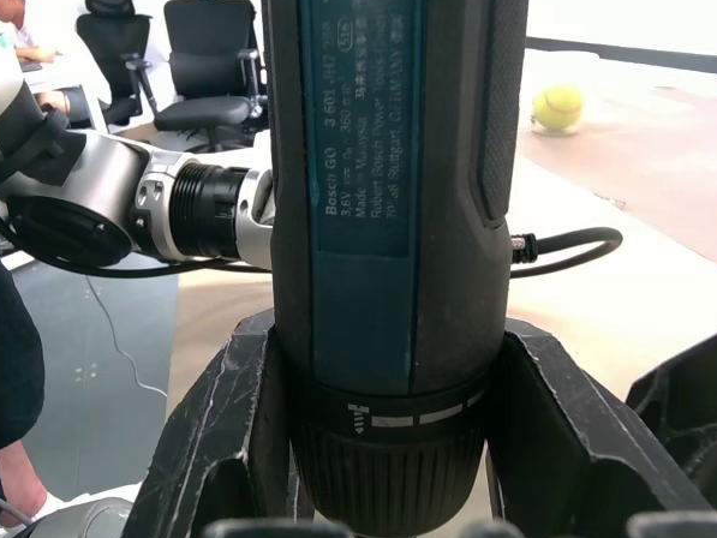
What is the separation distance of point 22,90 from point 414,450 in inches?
10.59

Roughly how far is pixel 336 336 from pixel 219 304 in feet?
0.920

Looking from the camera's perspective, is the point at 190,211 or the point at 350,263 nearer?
the point at 350,263

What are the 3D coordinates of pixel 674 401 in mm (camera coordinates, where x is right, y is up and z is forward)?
(59, -25, 88)

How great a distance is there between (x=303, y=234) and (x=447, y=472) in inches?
1.87

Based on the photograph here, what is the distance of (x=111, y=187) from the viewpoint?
0.826ft

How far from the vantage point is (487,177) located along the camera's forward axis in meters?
0.063

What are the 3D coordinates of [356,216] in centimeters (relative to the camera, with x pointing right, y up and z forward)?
(0.0, 0.7, 6.3)

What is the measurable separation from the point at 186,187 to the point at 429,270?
0.735 ft

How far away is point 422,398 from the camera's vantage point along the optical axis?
0.070m

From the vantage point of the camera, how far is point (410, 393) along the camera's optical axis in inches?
2.73

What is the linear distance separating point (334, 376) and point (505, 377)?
0.094ft

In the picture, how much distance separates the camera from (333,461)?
0.260ft

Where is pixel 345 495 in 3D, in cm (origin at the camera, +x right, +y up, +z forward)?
(-0.2, -4.0, 8.2)

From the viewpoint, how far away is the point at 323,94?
0.061 meters

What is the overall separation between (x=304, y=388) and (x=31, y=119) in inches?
9.75

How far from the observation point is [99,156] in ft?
0.828

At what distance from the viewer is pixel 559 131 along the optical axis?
59.6 centimetres

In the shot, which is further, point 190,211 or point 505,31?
point 190,211

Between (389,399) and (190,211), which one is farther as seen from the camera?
(190,211)

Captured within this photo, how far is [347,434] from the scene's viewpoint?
0.245ft
